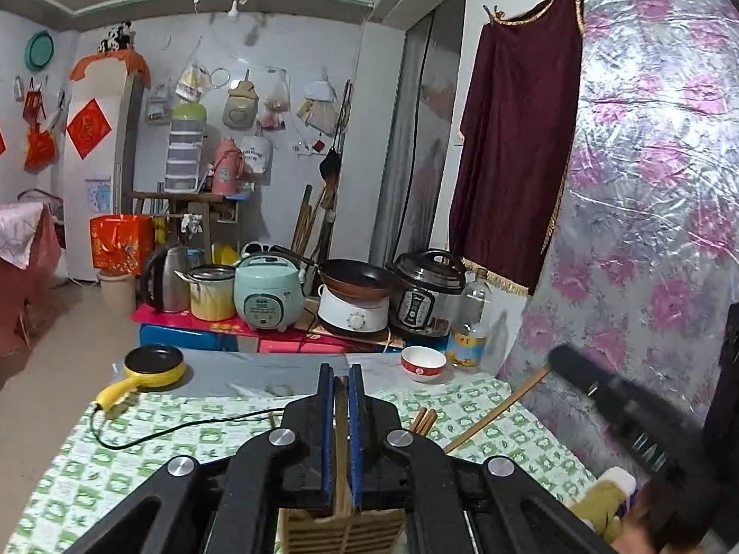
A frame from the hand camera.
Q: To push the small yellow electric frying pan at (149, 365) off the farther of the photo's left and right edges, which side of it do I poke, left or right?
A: left
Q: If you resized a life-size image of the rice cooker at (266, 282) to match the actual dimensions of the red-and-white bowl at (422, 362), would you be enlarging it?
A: no
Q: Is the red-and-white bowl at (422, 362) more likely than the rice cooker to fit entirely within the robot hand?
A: yes
